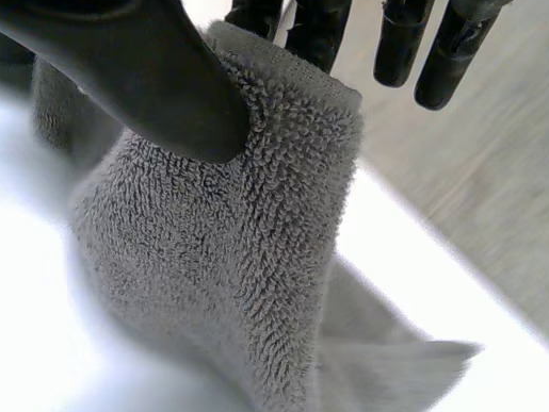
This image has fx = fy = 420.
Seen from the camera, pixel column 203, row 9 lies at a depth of 84.1 cm.
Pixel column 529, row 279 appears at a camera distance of 61.1 cm.
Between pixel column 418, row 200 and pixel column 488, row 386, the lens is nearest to pixel column 488, row 386.
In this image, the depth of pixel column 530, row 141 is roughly 61.9 cm.
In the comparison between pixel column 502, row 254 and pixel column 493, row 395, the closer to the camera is pixel column 493, row 395.
